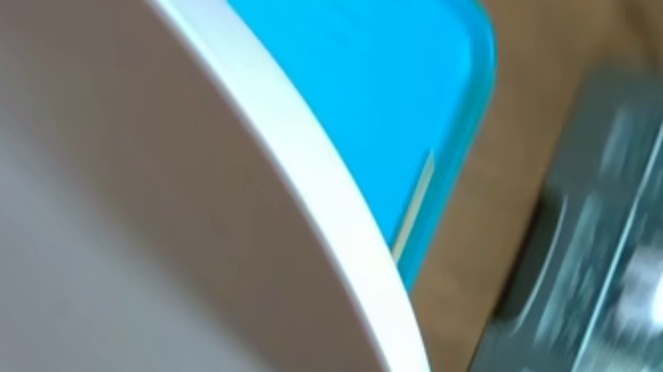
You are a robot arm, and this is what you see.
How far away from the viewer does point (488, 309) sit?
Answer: About 0.639 metres.
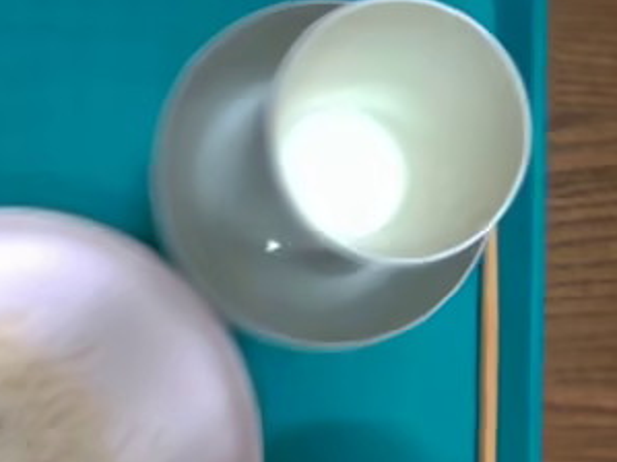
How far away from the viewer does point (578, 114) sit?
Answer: About 0.299 metres.
